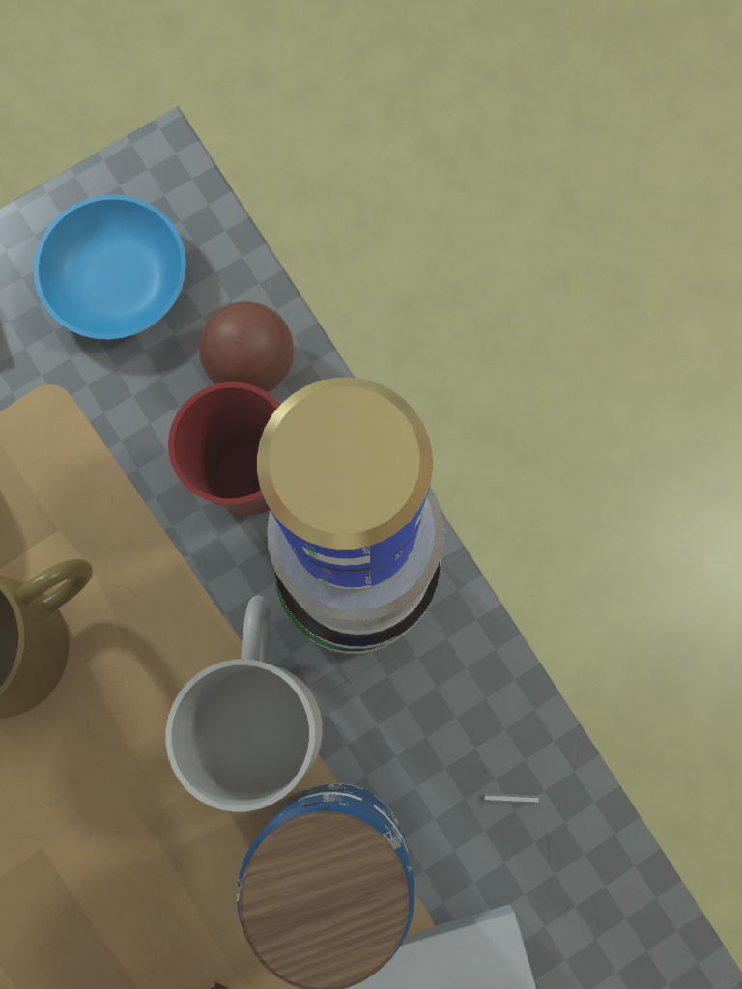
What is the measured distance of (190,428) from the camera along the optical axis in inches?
24.28

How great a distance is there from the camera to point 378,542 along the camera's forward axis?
1.096ft

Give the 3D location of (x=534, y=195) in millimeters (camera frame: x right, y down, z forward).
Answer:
(227, -415, 1561)

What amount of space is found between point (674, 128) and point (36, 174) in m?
0.896

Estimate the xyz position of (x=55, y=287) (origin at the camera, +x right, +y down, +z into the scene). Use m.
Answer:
(-0.196, -0.129, 0.699)

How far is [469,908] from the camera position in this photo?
0.644m

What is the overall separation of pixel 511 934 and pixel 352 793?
4.79 inches

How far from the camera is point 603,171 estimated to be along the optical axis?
1.567 metres

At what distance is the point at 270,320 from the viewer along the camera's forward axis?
65.6 centimetres

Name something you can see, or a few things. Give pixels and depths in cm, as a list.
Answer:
- mug (243, 726): 65.9 cm

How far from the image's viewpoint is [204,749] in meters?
0.657

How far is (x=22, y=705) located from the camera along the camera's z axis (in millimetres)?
636

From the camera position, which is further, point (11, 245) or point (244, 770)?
point (11, 245)

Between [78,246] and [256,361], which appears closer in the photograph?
[256,361]

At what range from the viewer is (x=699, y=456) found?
1494 millimetres

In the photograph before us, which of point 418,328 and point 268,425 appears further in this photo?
point 418,328

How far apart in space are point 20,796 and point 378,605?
1.029ft

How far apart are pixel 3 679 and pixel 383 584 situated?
30.9 cm
